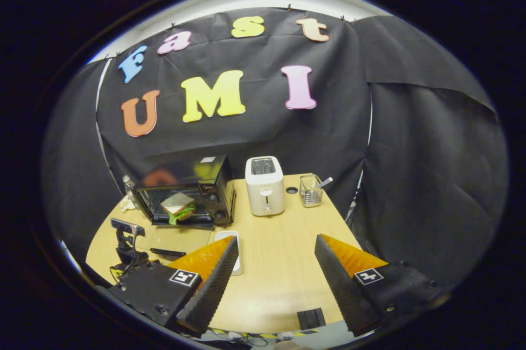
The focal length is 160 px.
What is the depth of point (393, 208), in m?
0.65
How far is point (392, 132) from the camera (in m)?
0.60
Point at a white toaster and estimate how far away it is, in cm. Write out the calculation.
Pixel: (262, 172)
Edge pixels: (246, 187), (282, 184)
Apparent span = √((282 - 246)² + (187 - 184)²) = 36 px
Physical span ≈ 11.5 cm
Distance from the camera = focal length · physical span / apparent span = 160 · 11.5 / 36 = 51.1 cm
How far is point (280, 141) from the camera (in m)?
0.83
